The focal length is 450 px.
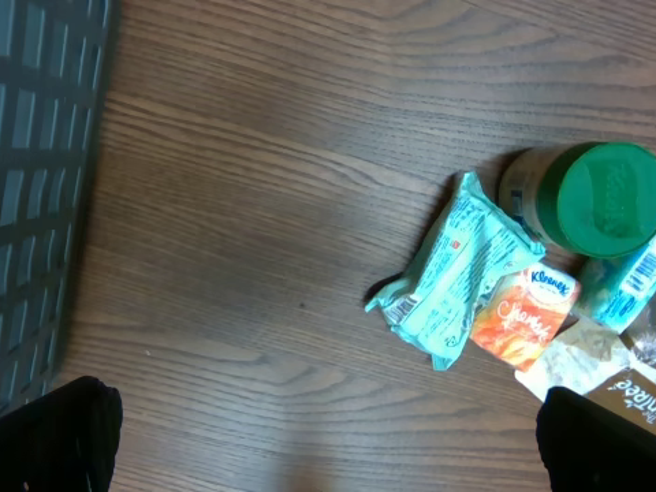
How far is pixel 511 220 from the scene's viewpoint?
0.970 feet

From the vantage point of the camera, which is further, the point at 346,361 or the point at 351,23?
the point at 346,361

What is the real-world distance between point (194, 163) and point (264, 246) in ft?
0.256

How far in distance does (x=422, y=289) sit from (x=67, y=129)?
23.7 cm

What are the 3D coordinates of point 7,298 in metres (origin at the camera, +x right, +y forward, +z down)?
(-0.158, 0.217, 0.026)

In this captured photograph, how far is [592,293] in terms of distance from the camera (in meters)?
0.302

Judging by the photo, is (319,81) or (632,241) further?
(319,81)

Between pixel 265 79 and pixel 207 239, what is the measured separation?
12.2cm

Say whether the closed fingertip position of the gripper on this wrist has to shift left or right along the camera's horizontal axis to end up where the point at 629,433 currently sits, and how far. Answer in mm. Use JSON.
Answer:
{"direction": "right", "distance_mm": 50}

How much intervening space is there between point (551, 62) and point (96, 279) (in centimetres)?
36.8

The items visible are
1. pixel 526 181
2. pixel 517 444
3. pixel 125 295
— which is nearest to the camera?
pixel 526 181

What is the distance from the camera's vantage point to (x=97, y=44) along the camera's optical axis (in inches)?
10.21

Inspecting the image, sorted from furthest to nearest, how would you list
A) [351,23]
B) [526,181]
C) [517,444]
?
[517,444]
[351,23]
[526,181]

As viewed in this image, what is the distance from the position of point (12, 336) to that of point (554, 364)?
0.355m

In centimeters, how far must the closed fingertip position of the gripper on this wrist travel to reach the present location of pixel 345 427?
28.5

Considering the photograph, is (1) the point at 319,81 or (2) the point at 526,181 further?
(1) the point at 319,81

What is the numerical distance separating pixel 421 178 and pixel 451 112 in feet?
0.166

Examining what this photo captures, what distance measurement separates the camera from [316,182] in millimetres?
323

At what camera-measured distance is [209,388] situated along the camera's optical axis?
1.145 feet

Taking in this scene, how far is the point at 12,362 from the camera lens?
23.8 centimetres

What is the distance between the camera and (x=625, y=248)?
0.249 metres

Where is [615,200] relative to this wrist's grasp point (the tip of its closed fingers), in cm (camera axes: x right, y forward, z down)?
(16.1, 15.0, -5.9)

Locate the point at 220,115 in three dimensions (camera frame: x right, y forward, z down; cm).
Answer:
(-7.6, 31.4, -9.2)

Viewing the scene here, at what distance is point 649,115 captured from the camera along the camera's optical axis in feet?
1.047

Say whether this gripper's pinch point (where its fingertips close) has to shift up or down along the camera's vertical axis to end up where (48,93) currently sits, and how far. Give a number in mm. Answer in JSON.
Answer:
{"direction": "up", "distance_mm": 107}

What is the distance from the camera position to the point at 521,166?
0.296 meters

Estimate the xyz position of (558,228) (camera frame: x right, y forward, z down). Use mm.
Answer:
(130, 249, -10)
